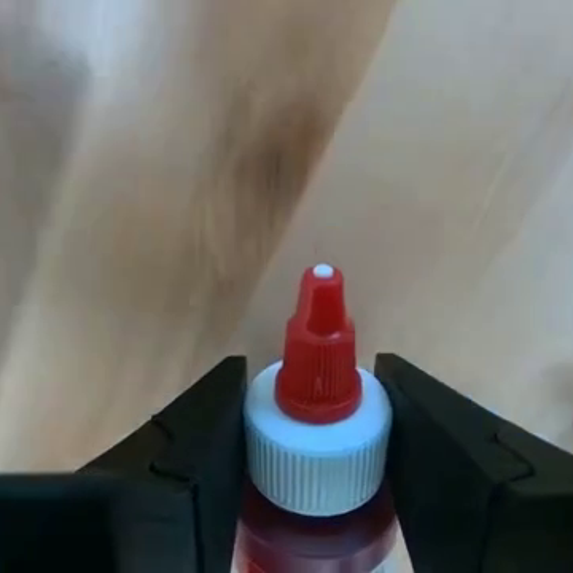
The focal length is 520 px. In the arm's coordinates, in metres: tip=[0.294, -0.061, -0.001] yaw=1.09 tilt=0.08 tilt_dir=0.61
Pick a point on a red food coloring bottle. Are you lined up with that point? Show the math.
Red food coloring bottle: at (314, 478)
Spot straight below the gripper: (316, 381)
Error right in the image ≈ -0.005 m
Error up in the image ≈ 0.001 m
Image right, in the arm's axes = (cos(yaw), sin(yaw)) = (cos(1.09), sin(1.09)) = (0.462, 0.887)
Image up, in the arm's axes = (-sin(yaw), cos(yaw)) = (-0.887, 0.462)
Move = error right * image right + error up * image up = -0.005 * (0.462, 0.887) + 0.001 * (-0.887, 0.462) = (-0.003, -0.004) m
Target = tip + move = (0.294, -0.061) + (-0.003, -0.004) = (0.291, -0.065) m
Length of the move = sqrt((-0.003)^2 + (-0.004)^2) = 0.005 m
Lined up (within 0.02 m)? 0.005 < 0.02, so yes
